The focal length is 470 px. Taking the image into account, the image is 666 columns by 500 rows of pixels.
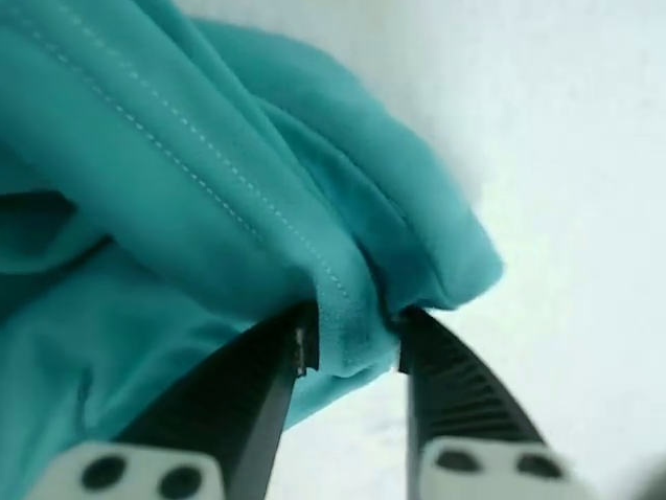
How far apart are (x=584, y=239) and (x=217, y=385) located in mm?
98

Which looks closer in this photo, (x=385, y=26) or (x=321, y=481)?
(x=385, y=26)

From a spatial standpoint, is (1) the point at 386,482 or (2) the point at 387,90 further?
(1) the point at 386,482

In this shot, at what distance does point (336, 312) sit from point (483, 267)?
4.1 centimetres

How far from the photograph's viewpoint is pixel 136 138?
103 mm

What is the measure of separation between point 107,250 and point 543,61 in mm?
115

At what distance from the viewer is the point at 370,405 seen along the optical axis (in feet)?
0.49

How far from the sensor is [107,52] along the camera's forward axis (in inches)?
3.73

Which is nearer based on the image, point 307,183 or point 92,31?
point 92,31

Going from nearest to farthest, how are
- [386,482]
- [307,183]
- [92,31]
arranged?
[92,31], [307,183], [386,482]

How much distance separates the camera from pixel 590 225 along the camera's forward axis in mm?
121

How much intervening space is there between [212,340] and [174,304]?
0.01 meters

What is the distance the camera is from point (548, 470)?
0.236ft

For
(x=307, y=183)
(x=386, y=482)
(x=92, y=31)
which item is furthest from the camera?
(x=386, y=482)

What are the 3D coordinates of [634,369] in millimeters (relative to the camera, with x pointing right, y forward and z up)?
(89, 139, -36)

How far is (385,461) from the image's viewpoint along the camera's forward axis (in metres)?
0.16

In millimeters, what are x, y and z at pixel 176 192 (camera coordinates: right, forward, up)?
(-36, 110, 13)

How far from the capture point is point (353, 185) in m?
0.12

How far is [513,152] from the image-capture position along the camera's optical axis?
0.373 ft

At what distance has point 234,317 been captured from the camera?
12.9 centimetres

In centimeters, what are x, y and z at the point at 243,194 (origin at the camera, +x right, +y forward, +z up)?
(-2.1, 11.1, 1.3)

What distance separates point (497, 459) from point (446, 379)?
2.4 cm

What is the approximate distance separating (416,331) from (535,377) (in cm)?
5.1
